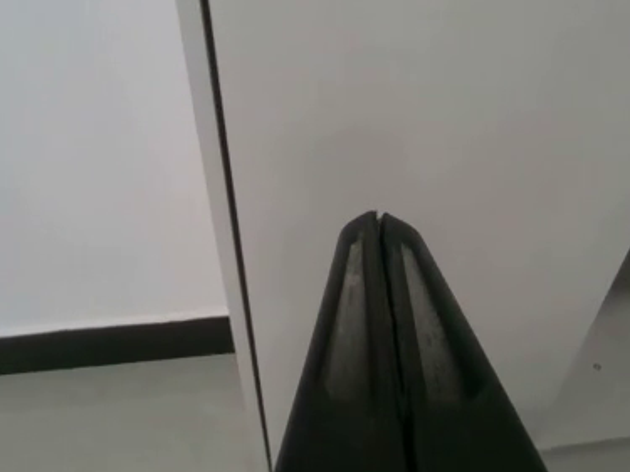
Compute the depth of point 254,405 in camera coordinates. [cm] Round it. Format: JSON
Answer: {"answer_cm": 39}
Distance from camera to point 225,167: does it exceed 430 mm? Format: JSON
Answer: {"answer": false}
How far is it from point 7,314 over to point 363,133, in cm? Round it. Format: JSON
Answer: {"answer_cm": 69}
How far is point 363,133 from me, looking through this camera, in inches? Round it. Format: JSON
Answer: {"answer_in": 11}
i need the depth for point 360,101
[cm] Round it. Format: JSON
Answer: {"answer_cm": 26}
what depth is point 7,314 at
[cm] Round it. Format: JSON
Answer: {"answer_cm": 77}
